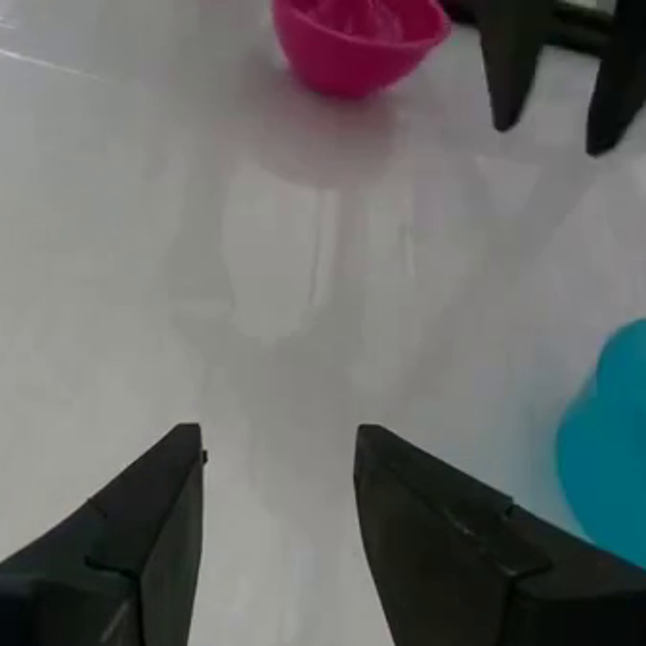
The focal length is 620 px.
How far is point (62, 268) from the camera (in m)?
0.272
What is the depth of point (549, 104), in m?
0.446
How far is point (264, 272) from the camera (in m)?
0.293
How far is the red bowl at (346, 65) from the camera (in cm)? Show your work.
Actual size ~ 8.7 cm
Edge pixels: (283, 49), (429, 49)
Size in pixels = 429 - 283 = 146 px
Distance = focal length * actual size / size in pixels = 620 * 8.7 / 146 = 36.9 cm
